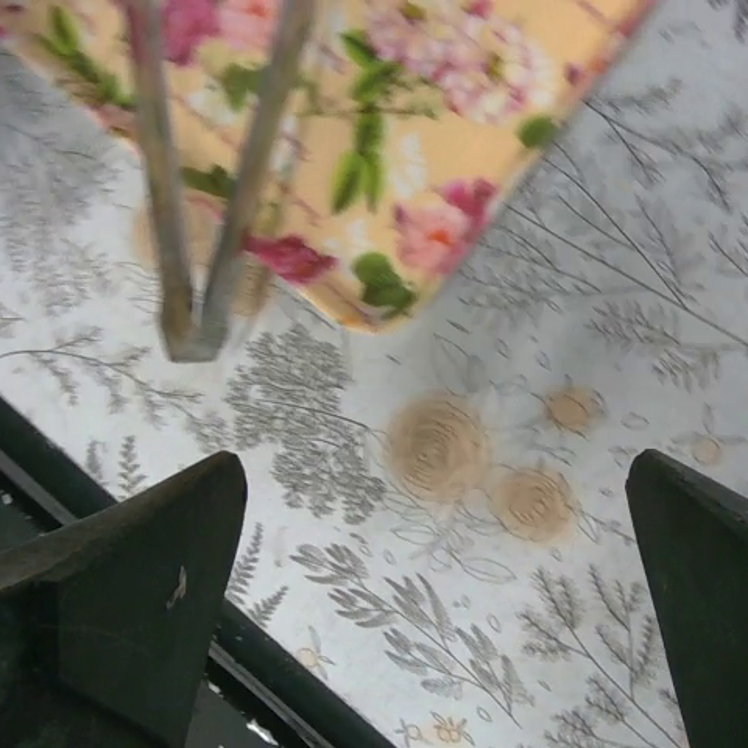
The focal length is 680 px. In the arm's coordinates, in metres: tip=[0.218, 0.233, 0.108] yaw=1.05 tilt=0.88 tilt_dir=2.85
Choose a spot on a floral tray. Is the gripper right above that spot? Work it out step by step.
Floral tray: pixel (444, 81)
Spot straight below the gripper: (515, 422)
Error right in the image ≈ -0.024 m
Error up in the image ≈ 0.126 m
Image right, in the arm's axes = (cos(yaw), sin(yaw)) = (cos(1.05), sin(1.05)) = (0.498, 0.867)
Image up, in the arm's axes = (-sin(yaw), cos(yaw)) = (-0.867, 0.498)
Move = error right × image right + error up × image up = -0.024 × (0.498, 0.867) + 0.126 × (-0.867, 0.498) = (-0.121, 0.042) m
Target = tip + move = (0.218, 0.233) + (-0.121, 0.042) = (0.097, 0.275) m
Distance to move = √((-0.121)² + 0.042²) = 0.128 m
Lined up (within 0.02 m)? 0.128 ≥ 0.02, so no
